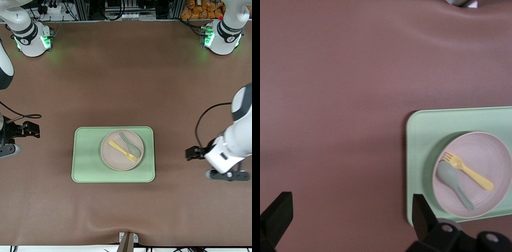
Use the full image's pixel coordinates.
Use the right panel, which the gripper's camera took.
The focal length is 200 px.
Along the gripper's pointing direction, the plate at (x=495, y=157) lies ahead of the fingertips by 29.4 cm.
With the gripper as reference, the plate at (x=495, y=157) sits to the right.
